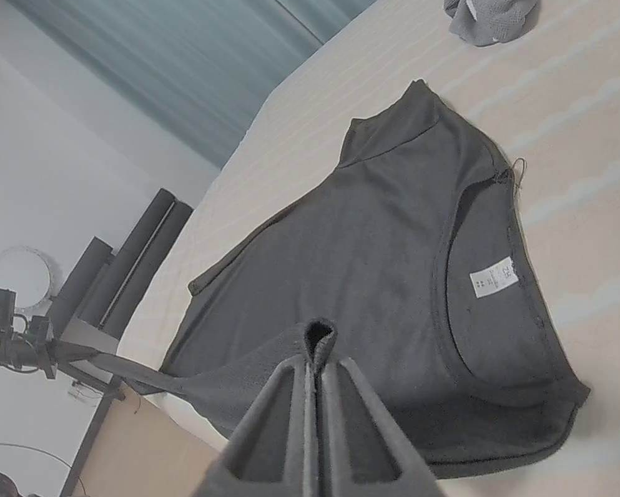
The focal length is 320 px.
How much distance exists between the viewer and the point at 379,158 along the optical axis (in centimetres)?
38.3

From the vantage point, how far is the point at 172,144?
2.503m

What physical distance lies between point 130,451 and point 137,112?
239.4cm

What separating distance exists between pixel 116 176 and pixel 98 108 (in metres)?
0.566

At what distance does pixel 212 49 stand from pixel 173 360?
1915mm

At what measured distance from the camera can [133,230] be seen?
2251mm

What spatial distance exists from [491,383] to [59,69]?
3.060 m

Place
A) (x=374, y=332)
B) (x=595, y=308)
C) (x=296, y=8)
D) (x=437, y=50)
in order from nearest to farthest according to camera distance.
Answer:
(x=595, y=308)
(x=374, y=332)
(x=437, y=50)
(x=296, y=8)

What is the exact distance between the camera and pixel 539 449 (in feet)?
0.440

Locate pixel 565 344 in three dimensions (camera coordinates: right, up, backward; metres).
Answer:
(0.139, -0.058, -0.151)

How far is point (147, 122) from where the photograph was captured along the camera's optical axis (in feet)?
7.688

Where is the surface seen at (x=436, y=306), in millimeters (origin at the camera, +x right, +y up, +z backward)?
(92, -44, -230)

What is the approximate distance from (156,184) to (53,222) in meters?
0.853

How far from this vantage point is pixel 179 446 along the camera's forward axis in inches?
48.93

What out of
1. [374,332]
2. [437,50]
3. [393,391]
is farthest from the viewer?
[437,50]

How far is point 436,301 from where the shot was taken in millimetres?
232

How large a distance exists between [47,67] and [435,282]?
119.00 inches

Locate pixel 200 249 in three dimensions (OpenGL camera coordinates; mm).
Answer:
(-287, -6, -832)

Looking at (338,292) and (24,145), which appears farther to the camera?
(24,145)

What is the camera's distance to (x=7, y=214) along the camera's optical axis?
71.50 inches

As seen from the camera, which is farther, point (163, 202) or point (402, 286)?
point (163, 202)

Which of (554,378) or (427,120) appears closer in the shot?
(554,378)

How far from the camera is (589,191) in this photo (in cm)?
17.3
